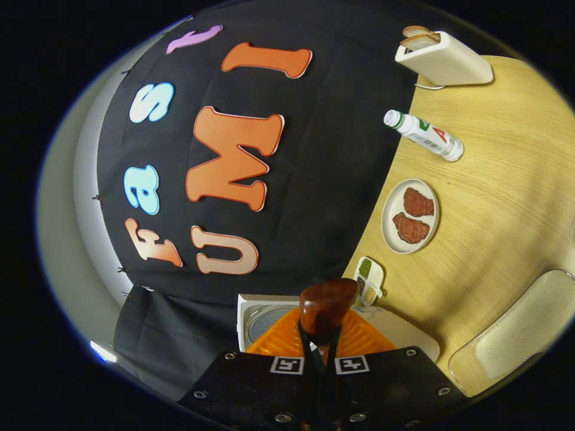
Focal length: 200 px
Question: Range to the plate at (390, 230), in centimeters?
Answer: Estimated at 49.7 cm.

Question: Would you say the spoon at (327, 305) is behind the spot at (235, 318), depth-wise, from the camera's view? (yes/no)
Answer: no

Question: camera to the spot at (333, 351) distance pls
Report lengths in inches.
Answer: It's 2.7 in away.

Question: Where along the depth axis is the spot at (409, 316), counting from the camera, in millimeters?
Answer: That's 344 mm.

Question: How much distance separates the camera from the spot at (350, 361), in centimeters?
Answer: 5.7 cm or so.

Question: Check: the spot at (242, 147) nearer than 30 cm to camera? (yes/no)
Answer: no

